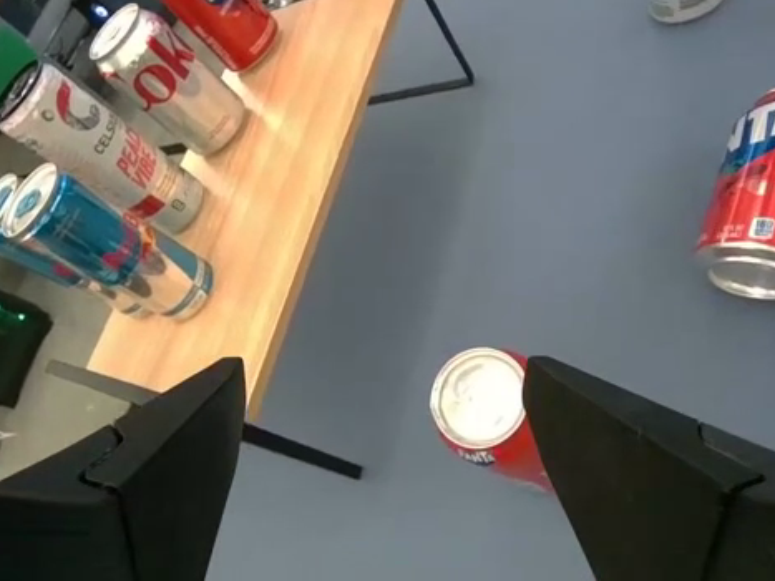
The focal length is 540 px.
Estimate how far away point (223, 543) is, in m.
0.45
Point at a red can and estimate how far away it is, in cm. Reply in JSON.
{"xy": [769, 239], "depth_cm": 28.1}
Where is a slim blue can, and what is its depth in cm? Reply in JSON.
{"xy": [60, 221], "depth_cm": 28.5}
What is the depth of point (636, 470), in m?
0.07
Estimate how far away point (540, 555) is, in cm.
32.7
